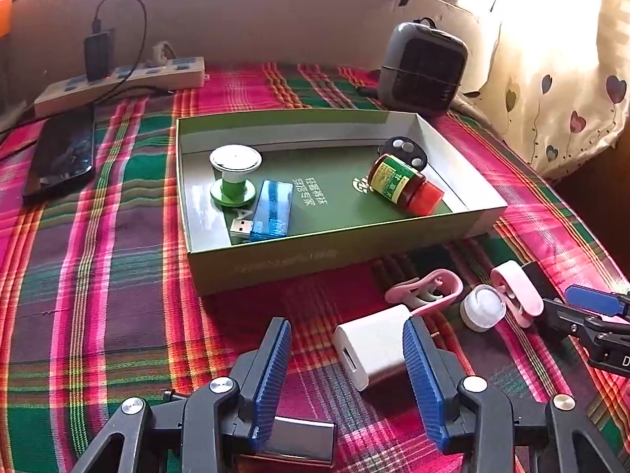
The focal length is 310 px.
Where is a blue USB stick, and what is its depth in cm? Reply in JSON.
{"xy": [269, 210], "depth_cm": 18.6}
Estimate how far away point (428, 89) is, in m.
0.383
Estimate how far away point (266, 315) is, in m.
0.159
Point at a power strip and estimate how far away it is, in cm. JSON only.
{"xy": [171, 78], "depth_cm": 30.6}
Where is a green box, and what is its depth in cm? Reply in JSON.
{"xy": [345, 256], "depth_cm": 18.2}
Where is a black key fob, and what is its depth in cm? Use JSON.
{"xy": [405, 150], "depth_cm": 26.9}
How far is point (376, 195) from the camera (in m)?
0.250
